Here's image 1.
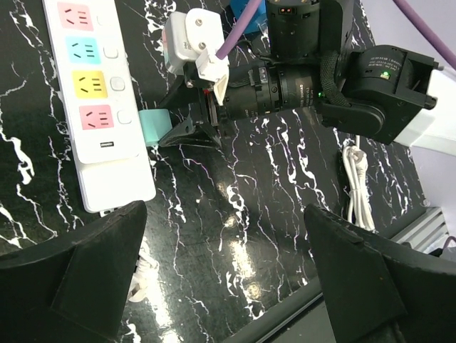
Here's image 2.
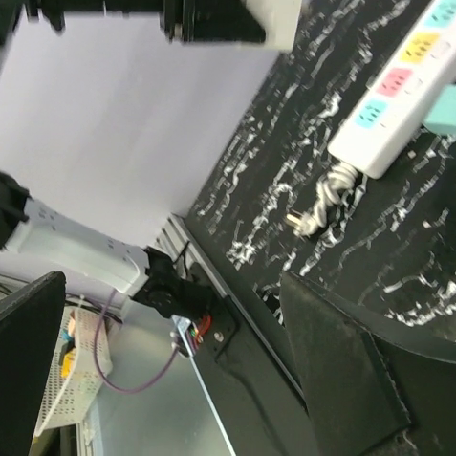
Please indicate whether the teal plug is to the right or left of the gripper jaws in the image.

Right

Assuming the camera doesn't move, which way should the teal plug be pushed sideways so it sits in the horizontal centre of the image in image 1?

Right

